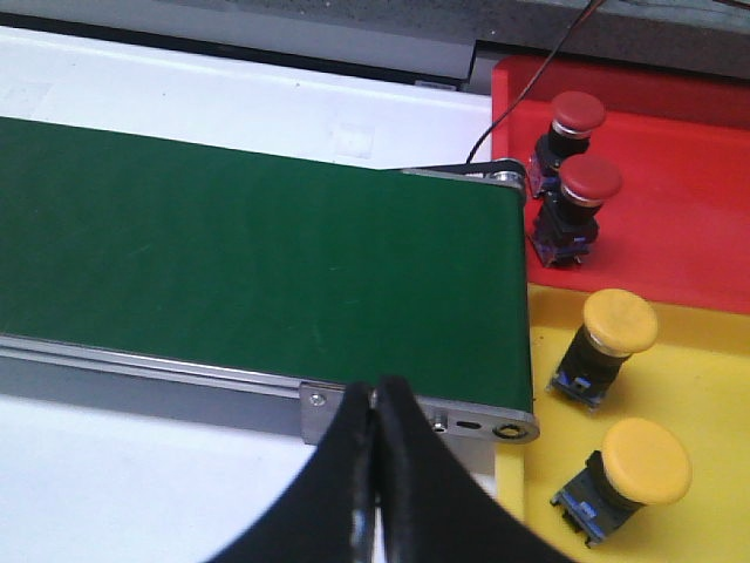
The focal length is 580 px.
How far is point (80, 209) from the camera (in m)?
0.325
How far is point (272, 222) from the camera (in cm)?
32.9
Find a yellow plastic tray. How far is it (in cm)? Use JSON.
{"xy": [688, 384], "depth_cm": 35.5}
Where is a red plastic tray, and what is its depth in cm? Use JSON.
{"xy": [673, 245], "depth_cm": 42.6}
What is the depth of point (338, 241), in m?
0.324
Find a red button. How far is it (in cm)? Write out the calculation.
Pixel: (577, 110)
Edge pixels: (553, 112), (605, 112)
Apparent size = 605 − 553 = 52 px
Physical size ≈ 3.4 cm
Distance from the camera = focal length × physical size / apparent size = 580 × 3.4 / 52 = 37.9 cm
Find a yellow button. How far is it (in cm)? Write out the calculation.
Pixel: (647, 462)
Edge pixels: (602, 460), (689, 460)
Apparent size = 689 − 602 = 87 px
Physical size ≈ 3.7 cm
Distance from the camera = focal length × physical size / apparent size = 580 × 3.7 / 87 = 24.7 cm
